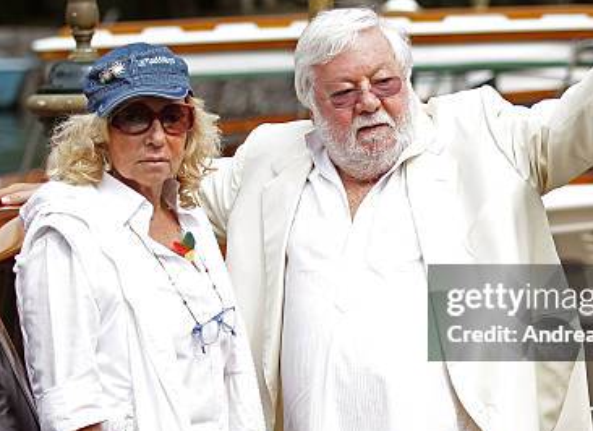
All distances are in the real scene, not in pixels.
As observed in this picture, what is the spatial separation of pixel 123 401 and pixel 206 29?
381 inches

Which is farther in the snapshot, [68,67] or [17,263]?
[68,67]

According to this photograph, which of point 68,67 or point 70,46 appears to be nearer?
point 68,67

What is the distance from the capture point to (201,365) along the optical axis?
16.5ft

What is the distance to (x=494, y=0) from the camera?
144 ft

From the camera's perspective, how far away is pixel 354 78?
546 centimetres

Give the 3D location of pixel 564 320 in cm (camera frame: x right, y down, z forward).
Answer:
(57, 22, 578)

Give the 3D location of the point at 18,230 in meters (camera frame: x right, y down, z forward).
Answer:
(-0.58, 0.03, 5.71)

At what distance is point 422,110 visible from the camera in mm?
5799

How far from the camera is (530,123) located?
5609 mm

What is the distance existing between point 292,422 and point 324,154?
0.57m

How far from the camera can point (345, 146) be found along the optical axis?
18.1 ft

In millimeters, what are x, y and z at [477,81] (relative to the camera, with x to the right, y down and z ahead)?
(940, -696, 14092)

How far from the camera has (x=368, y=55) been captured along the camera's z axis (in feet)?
17.8

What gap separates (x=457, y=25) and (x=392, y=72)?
879 cm

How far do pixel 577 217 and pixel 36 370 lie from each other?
7864 mm

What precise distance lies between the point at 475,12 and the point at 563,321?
10123mm

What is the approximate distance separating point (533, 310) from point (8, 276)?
3.60 ft

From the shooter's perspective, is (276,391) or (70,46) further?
(70,46)

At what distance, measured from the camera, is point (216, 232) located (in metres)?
6.09

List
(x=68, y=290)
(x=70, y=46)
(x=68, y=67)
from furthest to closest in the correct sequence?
(x=70, y=46) > (x=68, y=67) > (x=68, y=290)

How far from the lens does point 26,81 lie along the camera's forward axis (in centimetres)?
3946

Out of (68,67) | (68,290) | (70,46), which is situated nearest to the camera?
(68,290)
